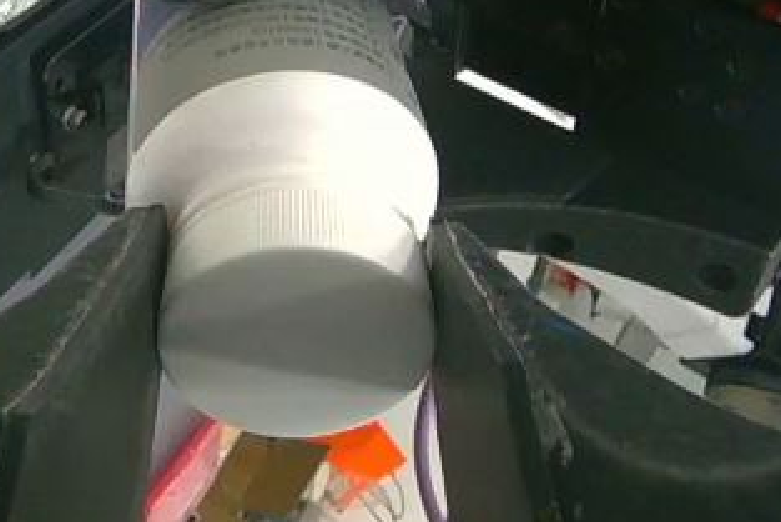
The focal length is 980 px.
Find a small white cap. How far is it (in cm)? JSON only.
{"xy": [295, 303], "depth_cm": 12.8}
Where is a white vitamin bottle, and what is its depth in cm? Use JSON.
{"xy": [285, 153], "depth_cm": 13.8}
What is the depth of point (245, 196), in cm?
13.2
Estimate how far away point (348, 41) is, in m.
0.158
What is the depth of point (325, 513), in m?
2.380
